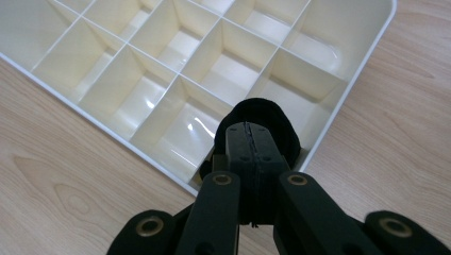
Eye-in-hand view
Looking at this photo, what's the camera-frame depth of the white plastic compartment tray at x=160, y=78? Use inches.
Measured from the camera, the white plastic compartment tray at x=160, y=78 is 9.5 inches away.

